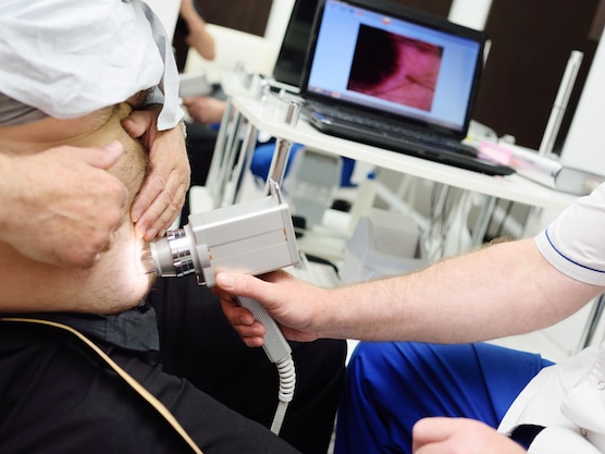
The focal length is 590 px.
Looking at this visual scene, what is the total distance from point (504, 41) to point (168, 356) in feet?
11.5

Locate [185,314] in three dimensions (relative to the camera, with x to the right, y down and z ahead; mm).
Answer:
(-188, 140, 943)

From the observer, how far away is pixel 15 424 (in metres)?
0.62

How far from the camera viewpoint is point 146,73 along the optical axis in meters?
0.77

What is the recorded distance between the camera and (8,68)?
0.63 meters

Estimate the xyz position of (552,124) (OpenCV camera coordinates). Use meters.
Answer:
(0.88, -0.36, 2.08)

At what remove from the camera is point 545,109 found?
300 cm

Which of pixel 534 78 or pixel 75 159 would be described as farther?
pixel 534 78

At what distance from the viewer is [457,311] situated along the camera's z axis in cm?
91

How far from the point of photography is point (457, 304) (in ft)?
2.98

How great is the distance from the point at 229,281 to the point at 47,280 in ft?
0.68

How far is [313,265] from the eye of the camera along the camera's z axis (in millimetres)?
2261

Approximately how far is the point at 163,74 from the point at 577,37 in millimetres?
2621

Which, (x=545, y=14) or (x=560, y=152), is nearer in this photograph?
(x=560, y=152)

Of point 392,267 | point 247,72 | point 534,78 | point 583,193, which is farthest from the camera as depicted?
point 534,78

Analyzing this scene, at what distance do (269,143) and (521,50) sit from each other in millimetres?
1834

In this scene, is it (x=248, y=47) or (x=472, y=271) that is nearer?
(x=472, y=271)

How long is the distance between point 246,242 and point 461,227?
246cm

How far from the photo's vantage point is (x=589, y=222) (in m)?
0.88

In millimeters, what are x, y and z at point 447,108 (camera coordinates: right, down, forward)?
(426, -348, 1730)

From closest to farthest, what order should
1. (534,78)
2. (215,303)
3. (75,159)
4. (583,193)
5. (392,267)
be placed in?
(75,159) → (215,303) → (583,193) → (392,267) → (534,78)

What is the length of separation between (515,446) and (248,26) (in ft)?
14.2

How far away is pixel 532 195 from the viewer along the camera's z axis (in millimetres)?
1359
